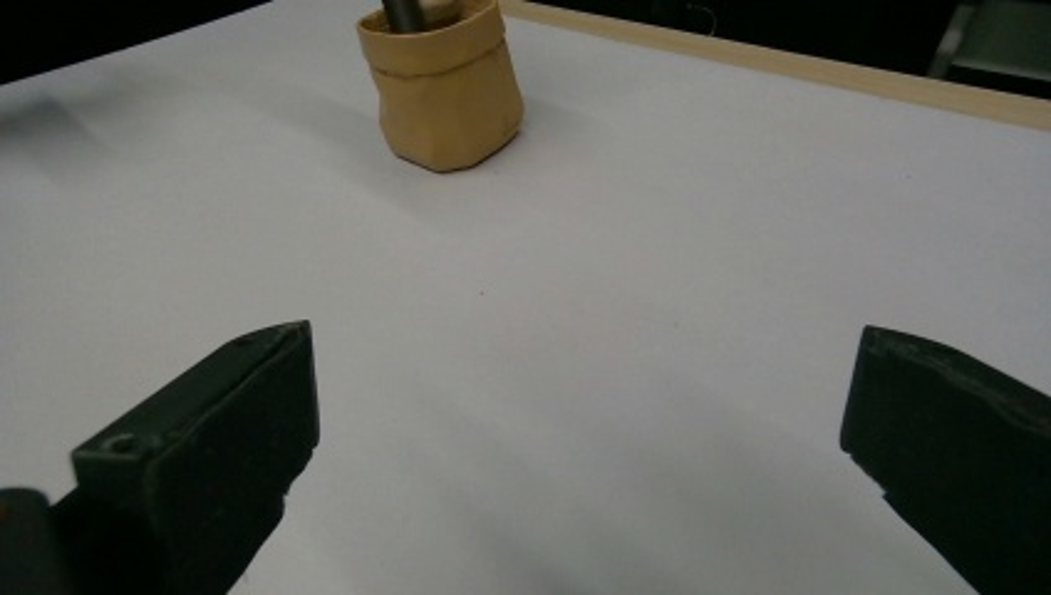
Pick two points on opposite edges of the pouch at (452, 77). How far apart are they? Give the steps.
Physical span ≈ 7.6 cm
Edges: (379, 95), (512, 64)
Span in pixels = √((512 − 379)² + (95 − 64)²) = 137 px
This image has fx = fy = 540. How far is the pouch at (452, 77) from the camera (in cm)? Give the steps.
Distance = focal length × physical span / span in pixels = 540 × 7.6 / 137 = 30.0 cm
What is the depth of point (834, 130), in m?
0.304
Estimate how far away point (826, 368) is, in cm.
19.3
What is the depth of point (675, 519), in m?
0.161
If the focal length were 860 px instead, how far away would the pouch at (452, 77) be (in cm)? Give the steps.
Distance = focal length × physical span / span in pixels = 860 × 7.6 / 137 = 47.7 cm
